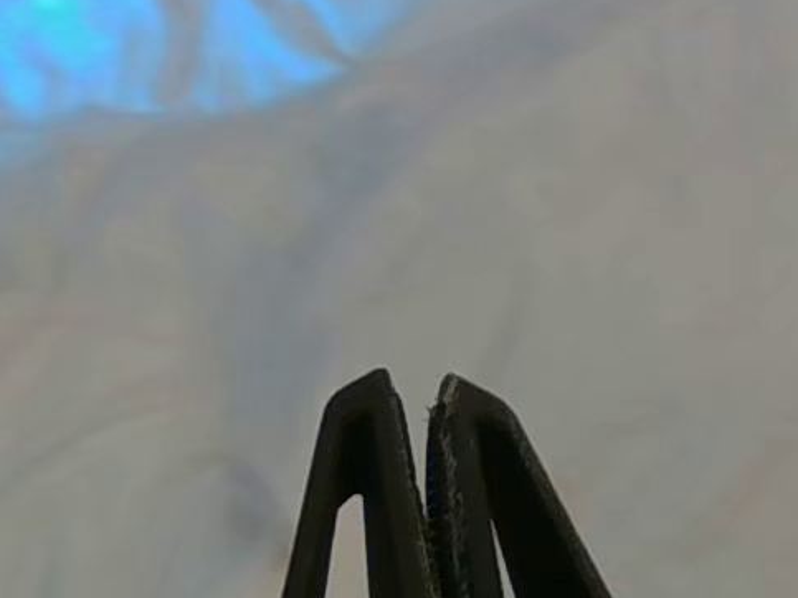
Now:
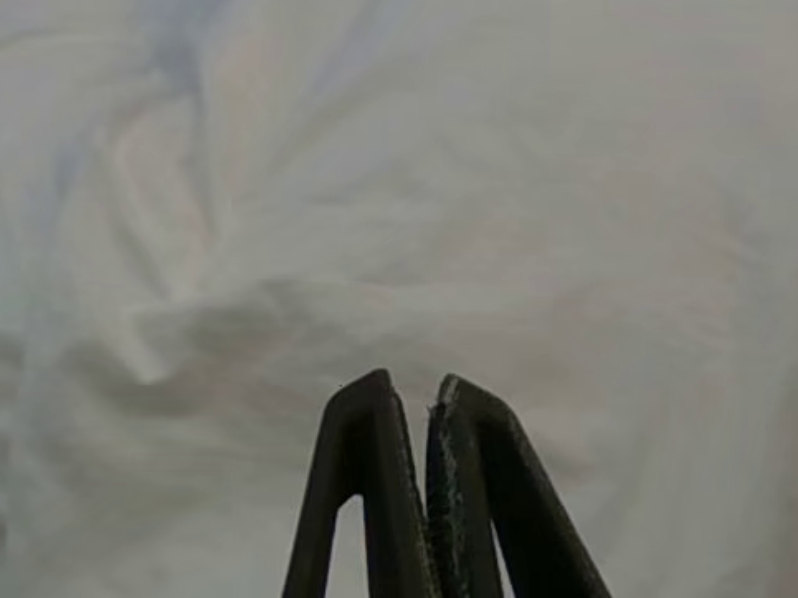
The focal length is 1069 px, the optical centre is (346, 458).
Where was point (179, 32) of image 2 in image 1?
[258, 434]
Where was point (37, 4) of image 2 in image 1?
[106, 369]
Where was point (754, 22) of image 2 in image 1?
out of view
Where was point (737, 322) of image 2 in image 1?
out of view
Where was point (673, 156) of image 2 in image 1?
out of view
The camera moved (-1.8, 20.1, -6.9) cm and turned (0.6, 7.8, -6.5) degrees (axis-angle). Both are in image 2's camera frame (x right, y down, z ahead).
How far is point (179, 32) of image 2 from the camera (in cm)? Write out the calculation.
Same point in image 1: (258, 434)
Lens distortion: small
With the camera's turn undone = (258, 434) rotated by (-0.6, -7.8, 6.5) degrees = (112, 426)
Disparity in y = 426 − 32 = 394 px
Pixels from centre = 426 − 458 = -32 px
Depth = (focal length × move down − pixels from centre × move ahead) / disparity = (1069 × 20.1 − (-32) × (-6.9)) / 394 = (21486.9 − 220.8) / 394 = 21266.1 / 394 = 54.0 cm
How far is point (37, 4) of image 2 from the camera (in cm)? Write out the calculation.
Same point in image 1: (106, 369)
Lens distortion: small
With the camera's turn undone = (106, 369) rotated by (-0.6, -7.8, 6.5) degrees = (-40, 341)
Disparity in y = 341 − 4 = 337 px
Pixels from centre = 341 − 458 = -117 px
Depth = (focal length × move down − pixels from centre × move ahead) / disparity = (1069 × 20.1 − (-117) × (-6.9)) / 337 = (21486.9 − 807.3) / 337 = 20679.6 / 337 = 61.4 cm
